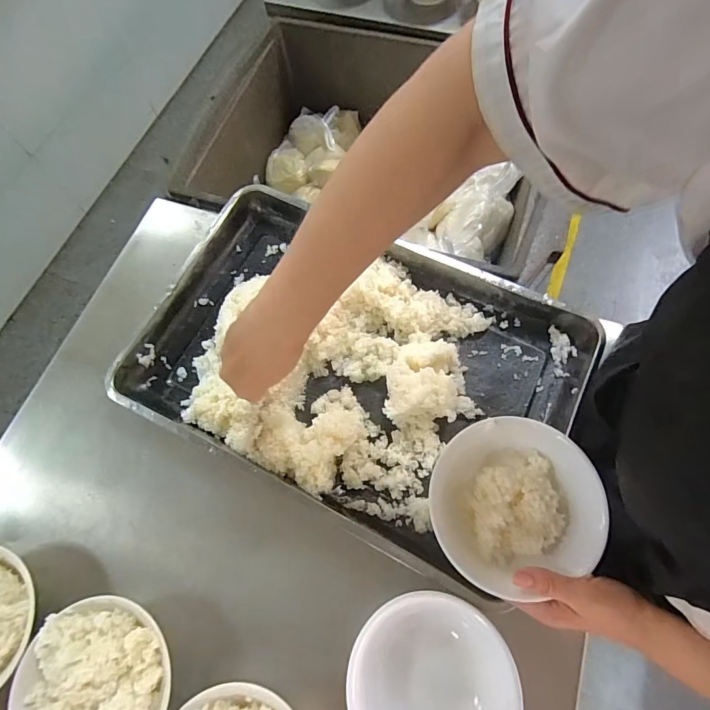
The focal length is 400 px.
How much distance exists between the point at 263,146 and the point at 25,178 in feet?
3.880

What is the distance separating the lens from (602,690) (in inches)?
45.73

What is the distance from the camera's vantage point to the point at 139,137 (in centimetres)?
187.9

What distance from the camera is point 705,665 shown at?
32.7cm

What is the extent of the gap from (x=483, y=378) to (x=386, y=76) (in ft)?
2.604

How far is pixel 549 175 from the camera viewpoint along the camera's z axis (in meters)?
0.261

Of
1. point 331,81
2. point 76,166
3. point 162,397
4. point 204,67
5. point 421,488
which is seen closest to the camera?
point 421,488

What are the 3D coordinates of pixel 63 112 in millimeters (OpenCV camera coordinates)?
(-1160, -965, 1590)

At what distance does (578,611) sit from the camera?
364 mm

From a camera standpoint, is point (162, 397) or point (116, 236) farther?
point (116, 236)

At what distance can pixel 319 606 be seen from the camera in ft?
1.735

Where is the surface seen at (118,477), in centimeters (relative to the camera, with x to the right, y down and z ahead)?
(-32.3, 16.7, 54.6)

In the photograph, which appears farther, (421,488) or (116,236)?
(116,236)

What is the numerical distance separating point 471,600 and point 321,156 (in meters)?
0.968

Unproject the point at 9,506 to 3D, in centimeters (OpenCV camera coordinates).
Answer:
(-46.2, 20.3, 53.5)

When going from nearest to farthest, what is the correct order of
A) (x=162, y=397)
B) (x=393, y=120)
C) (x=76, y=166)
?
(x=393, y=120)
(x=162, y=397)
(x=76, y=166)

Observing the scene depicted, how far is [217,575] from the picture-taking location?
0.529m

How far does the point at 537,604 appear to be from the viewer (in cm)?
38.2

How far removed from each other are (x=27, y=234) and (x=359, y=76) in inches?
60.02

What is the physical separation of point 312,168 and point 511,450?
825mm

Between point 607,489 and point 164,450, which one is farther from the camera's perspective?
point 164,450

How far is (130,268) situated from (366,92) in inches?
28.48

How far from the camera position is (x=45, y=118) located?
1522mm
